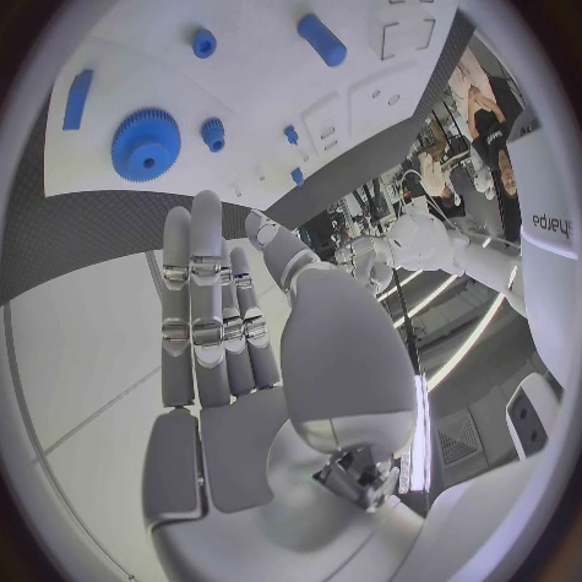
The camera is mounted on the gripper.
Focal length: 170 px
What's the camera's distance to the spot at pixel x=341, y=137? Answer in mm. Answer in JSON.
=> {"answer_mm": 231}
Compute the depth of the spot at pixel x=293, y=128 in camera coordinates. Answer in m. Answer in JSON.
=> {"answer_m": 0.177}
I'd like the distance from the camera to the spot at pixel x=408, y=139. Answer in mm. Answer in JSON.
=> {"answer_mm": 329}
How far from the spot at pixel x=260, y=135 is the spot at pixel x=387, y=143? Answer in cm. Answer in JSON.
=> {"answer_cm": 36.3}
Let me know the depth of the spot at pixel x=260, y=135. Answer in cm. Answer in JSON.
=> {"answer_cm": 16.8}
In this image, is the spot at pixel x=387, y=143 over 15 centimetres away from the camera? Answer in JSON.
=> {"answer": true}
